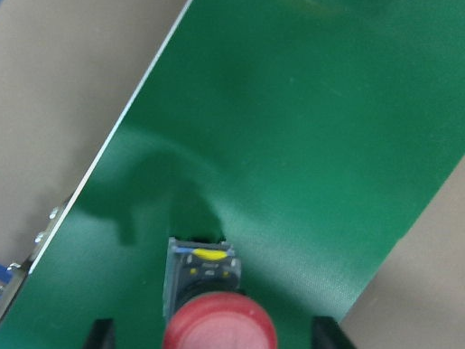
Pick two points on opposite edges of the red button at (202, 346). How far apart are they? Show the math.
True span ≈ 4.0 cm
Edge pixels: (162, 346), (276, 346)
Apparent span = 276 - 162 = 114 px
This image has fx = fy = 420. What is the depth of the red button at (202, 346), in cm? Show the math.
Distance = focal length × true span / apparent span = 420 × 4.0 / 114 = 14.7 cm
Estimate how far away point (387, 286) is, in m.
0.293
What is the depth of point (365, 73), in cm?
19.0
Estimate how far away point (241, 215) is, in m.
0.200
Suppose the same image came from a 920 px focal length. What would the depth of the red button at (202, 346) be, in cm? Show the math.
Distance = focal length × true span / apparent span = 920 × 4.0 / 114 = 32.3 cm
